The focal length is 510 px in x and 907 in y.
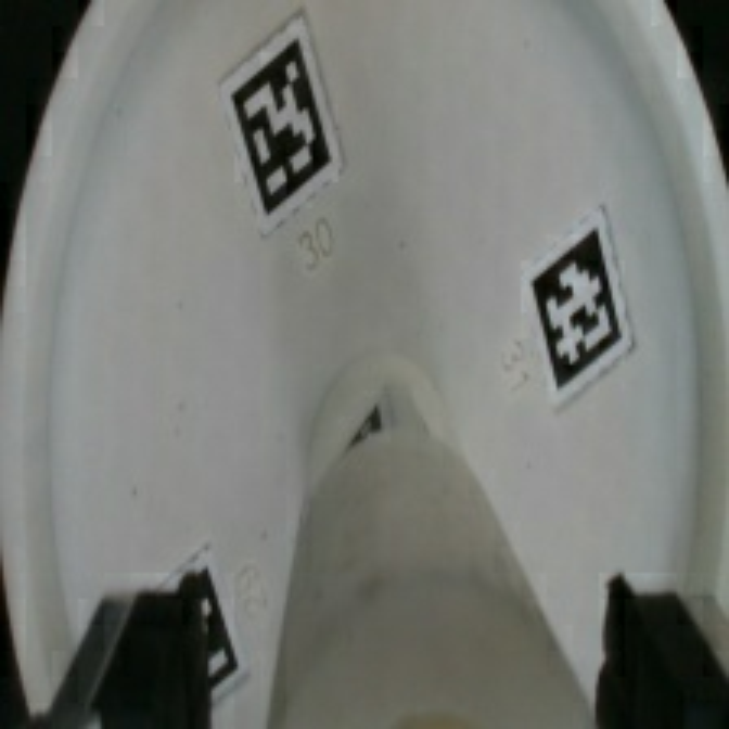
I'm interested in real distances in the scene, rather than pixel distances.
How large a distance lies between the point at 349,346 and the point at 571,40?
0.076m

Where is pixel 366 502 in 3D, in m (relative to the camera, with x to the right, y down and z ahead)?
(-0.001, 0.012, 0.077)

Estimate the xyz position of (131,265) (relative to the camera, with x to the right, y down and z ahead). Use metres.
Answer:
(-0.065, -0.014, 0.141)

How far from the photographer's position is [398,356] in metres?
0.146

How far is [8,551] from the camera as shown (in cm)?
13.4

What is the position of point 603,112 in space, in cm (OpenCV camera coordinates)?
(6.4, -3.8, 14.2)

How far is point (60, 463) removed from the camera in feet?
0.472

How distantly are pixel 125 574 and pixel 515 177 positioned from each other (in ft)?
0.421

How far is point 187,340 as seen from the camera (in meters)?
0.144

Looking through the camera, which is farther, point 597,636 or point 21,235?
point 597,636

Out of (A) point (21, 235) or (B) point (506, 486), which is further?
(B) point (506, 486)

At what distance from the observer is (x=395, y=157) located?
14.2cm

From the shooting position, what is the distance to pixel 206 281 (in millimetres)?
143

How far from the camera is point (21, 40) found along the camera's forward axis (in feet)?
0.454

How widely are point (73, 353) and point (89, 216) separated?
0.072ft

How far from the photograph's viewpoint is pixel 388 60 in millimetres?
139

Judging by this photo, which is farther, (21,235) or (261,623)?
(261,623)

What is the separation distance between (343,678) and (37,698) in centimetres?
12.2

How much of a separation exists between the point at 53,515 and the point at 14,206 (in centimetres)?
4.9

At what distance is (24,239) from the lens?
128 millimetres

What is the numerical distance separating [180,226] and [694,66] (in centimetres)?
14.6
